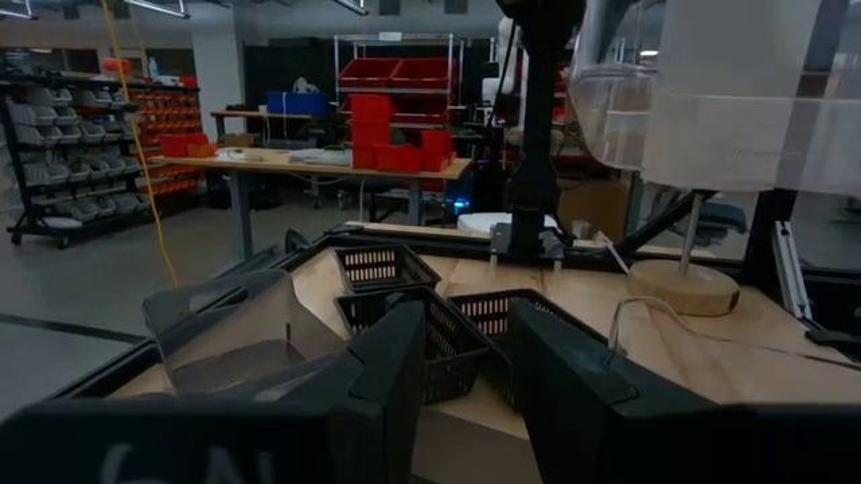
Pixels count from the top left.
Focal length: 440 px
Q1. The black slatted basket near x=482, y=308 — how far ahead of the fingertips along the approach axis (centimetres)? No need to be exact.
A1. 35 cm

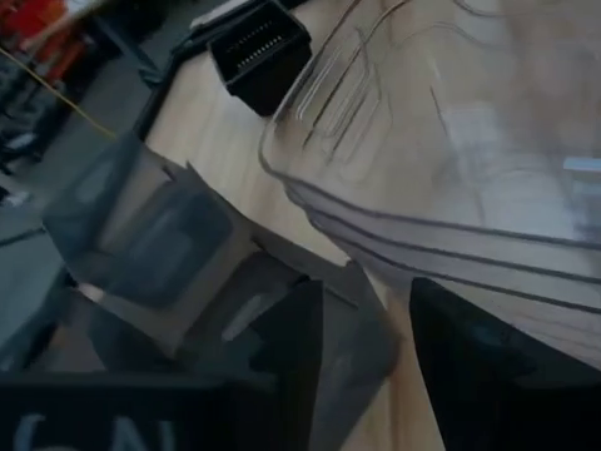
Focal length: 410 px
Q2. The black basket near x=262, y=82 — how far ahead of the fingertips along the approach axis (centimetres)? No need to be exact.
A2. 40 cm

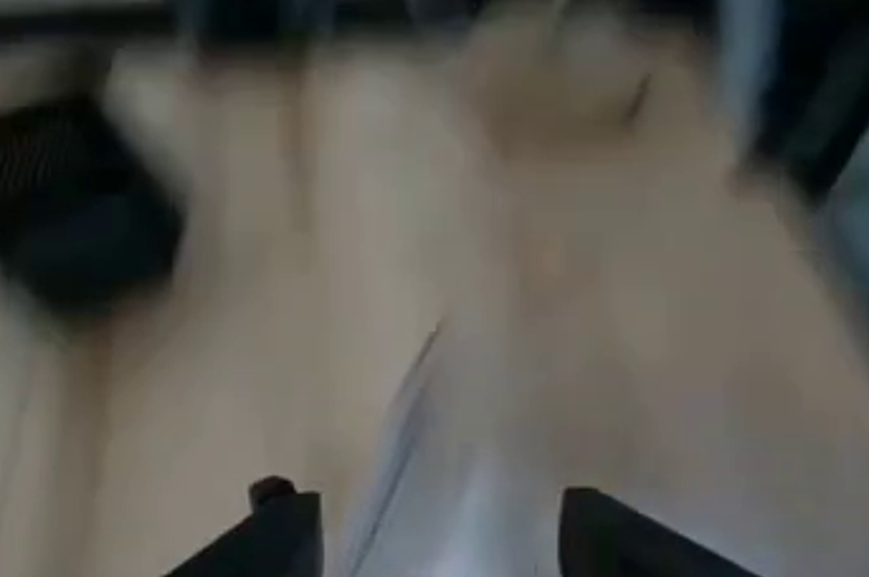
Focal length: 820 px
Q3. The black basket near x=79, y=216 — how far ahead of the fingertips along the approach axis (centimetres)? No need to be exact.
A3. 34 cm

